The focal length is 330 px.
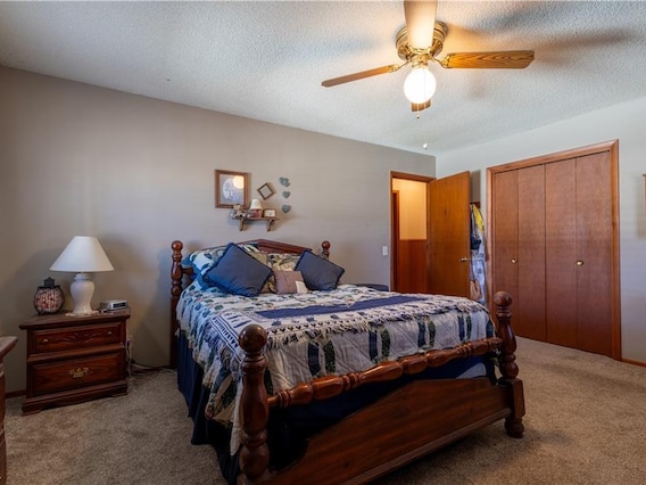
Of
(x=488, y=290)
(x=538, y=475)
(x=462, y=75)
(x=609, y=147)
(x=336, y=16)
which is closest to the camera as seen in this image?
(x=538, y=475)

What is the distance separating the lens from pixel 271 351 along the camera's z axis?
1.31 meters

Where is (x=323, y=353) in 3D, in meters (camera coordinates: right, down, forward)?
(0.00, 0.47, 1.41)

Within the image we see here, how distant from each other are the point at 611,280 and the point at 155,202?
14.3 ft

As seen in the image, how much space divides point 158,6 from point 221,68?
0.65 m

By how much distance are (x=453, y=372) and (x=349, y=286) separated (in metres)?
1.44

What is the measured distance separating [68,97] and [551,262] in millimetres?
4869

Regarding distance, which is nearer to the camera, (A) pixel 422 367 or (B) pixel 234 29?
(A) pixel 422 367

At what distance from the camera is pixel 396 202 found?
19.0ft

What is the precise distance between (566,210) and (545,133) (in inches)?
35.5

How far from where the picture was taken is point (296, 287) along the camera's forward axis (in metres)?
2.84

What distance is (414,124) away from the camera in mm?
3639

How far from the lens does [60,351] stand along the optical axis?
2.36 m

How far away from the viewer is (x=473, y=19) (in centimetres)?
195

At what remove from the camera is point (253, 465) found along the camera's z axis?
1168mm

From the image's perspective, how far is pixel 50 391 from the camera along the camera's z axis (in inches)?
91.2

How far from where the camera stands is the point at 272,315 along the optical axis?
1.68m

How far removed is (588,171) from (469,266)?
5.32 feet

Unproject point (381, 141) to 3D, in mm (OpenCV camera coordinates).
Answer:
(755, -1285, 4244)

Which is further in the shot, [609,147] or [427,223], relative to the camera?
[427,223]

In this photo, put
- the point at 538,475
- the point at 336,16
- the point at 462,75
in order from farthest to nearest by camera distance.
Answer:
the point at 462,75 > the point at 336,16 > the point at 538,475

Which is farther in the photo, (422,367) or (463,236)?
(463,236)

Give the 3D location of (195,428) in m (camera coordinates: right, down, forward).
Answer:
(-0.68, 0.99, 1.81)
